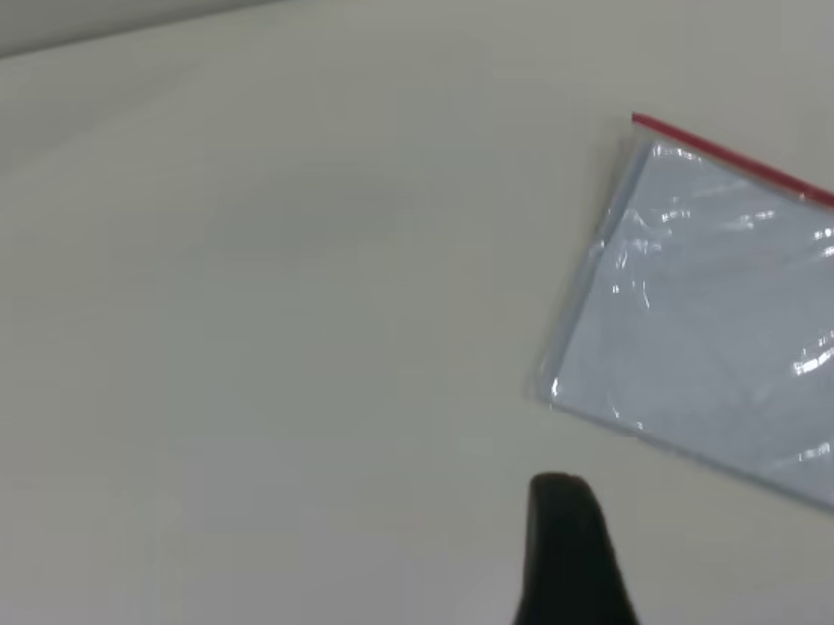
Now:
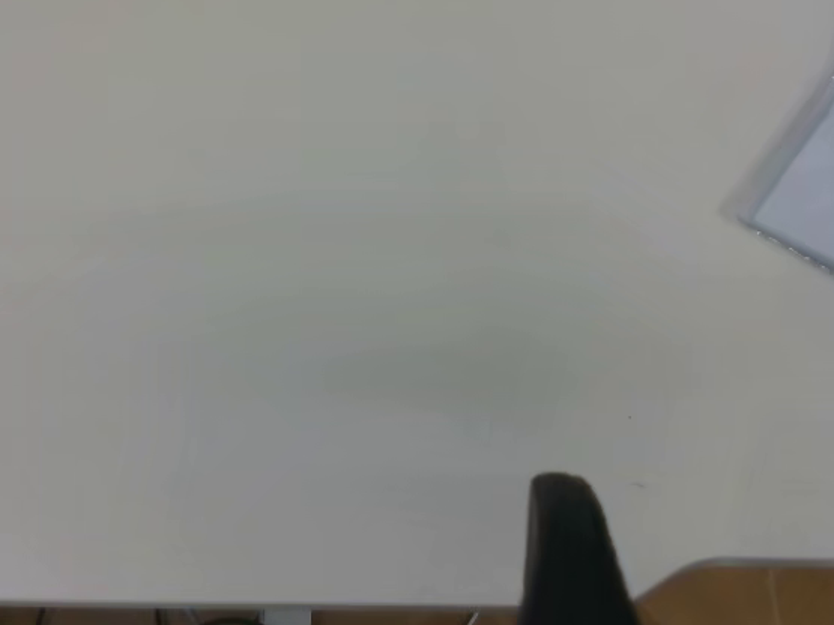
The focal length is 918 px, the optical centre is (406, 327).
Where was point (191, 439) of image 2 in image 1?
out of view
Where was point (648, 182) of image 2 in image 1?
[454, 383]
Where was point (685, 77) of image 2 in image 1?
[465, 275]
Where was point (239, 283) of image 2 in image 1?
[135, 570]
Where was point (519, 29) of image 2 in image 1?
[318, 258]
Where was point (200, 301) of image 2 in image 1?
[106, 597]
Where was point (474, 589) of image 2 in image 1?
out of view
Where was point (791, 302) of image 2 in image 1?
[584, 466]
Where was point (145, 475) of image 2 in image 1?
out of view
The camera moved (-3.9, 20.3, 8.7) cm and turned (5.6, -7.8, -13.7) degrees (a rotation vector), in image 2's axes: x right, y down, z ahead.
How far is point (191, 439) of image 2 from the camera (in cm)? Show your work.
In image 1: out of view, so can't triangulate
Estimated depth ≈ 47.0 cm
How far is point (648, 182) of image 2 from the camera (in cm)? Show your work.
In image 1: (454, 383)
Lens distortion: small
With the camera's turn undone = (454, 383) rotated by (-5.6, 7.8, 13.7) degrees = (555, 500)
Disparity in y = 500 − 182 = 318 px
Pixels from centre = 500 − 327 = 173 px
Depth = (focal length × move down − pixels from centre × move ahead) ÷ disparity = (918 × 20.3 − 173 × 8.7) ÷ 318 = (18635.4 − 1505.1) ÷ 318 = 17130.3 ÷ 318 = 53.9 cm
